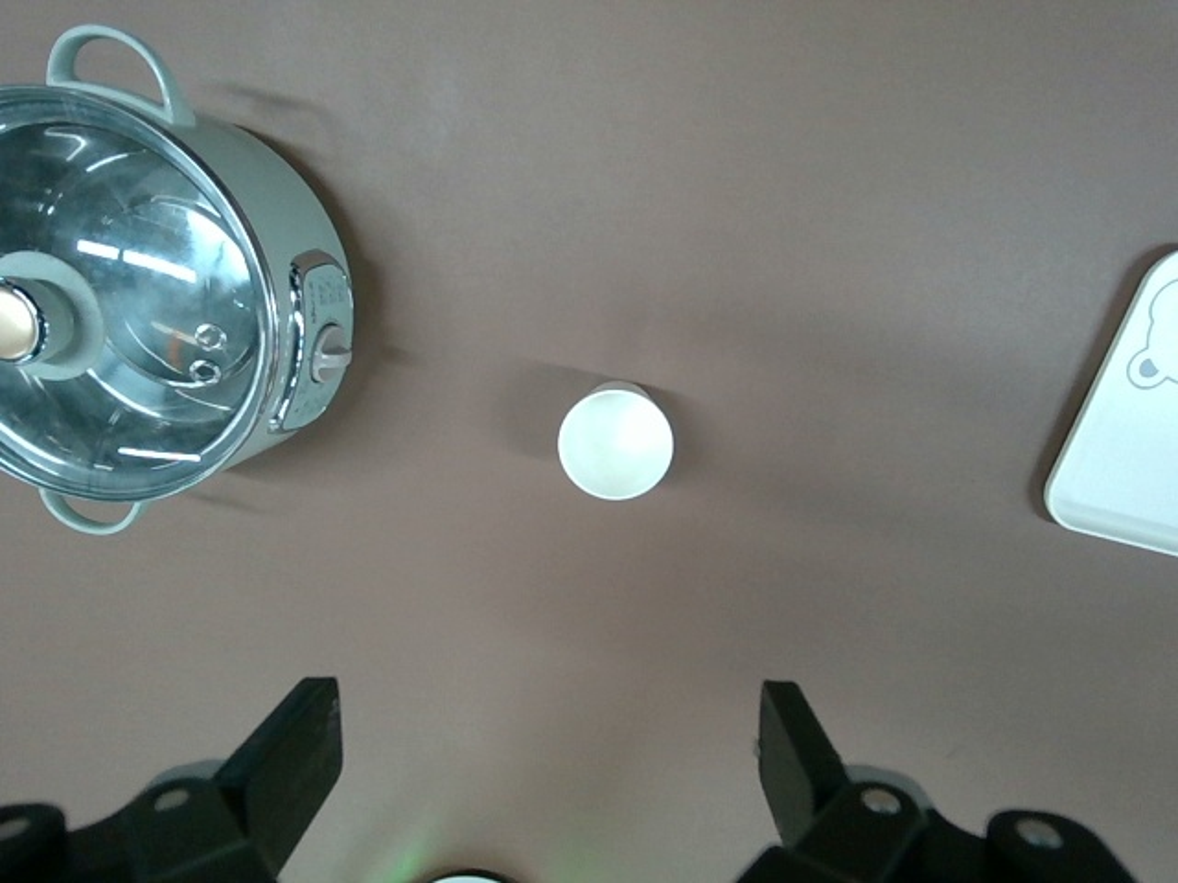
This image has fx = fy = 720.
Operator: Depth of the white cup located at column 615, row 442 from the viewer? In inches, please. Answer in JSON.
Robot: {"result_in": 19.1}
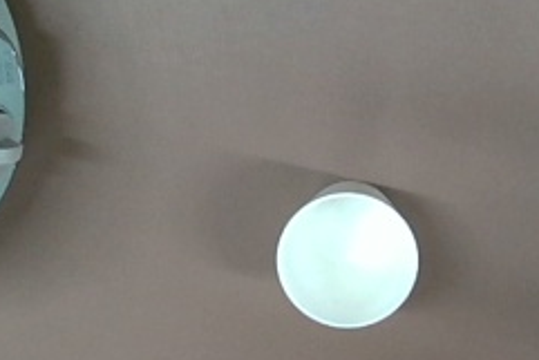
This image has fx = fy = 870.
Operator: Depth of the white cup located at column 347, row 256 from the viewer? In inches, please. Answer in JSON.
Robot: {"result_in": 18.8}
